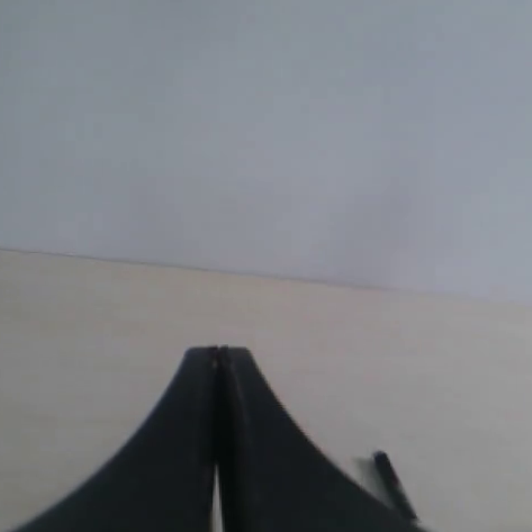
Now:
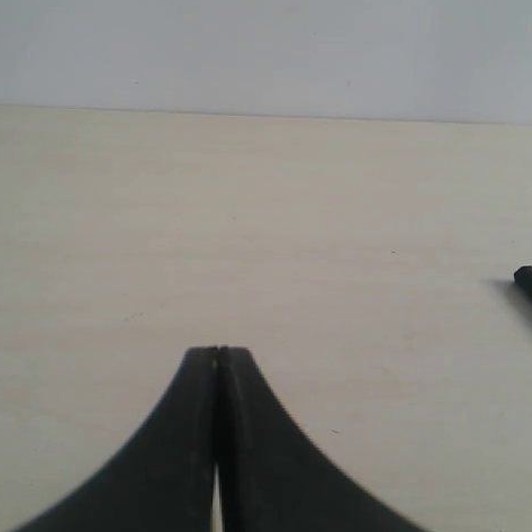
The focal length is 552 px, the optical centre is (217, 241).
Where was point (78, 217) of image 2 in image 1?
[64, 383]
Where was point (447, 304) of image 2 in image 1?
hidden
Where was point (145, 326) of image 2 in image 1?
hidden
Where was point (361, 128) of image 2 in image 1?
[293, 299]
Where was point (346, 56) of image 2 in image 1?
[285, 244]
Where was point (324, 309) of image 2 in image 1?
hidden
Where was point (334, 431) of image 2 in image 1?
out of view
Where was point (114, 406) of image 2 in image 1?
out of view
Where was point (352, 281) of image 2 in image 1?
hidden
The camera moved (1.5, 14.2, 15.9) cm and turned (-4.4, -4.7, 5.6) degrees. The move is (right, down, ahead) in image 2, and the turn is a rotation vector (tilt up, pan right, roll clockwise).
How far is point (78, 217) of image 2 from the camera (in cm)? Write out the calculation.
Match in image 1: (64, 383)
Lens distortion: small
Corrected for the turn = (64, 383) rotated by (4.4, 4.7, -5.6) degrees = (126, 348)
Shift in y = 348 - 217 = 131 px
Pixels from centre = 348 - 241 = 107 px
Depth = (focal length * move down - pixels from centre * move ahead) / shift = (552 * 14.2 - 107 * 15.9) / 131 = (7838.4 - 1701.3) / 131 = 6137.1 / 131 = 46.8 cm
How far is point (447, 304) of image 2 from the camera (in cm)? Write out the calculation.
Match in image 1: hidden, so can't triangulate
Estimated depth ~ 40.0 cm
